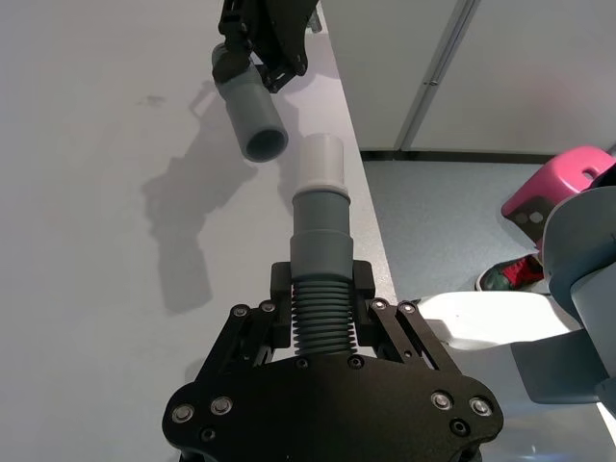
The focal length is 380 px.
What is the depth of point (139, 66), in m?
0.40
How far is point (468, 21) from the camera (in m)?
1.10
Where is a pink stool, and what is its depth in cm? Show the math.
Pixel: (568, 184)
Opposite edges: (520, 227), (592, 146)
Size in the image = sqrt((592 - 520)^2 + (227 - 146)^2) = 108 px
True size: about 40.1 cm
Distance from the camera = focal length * true size / size in the image = 380 * 40.1 / 108 = 141.1 cm
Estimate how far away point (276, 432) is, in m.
0.10
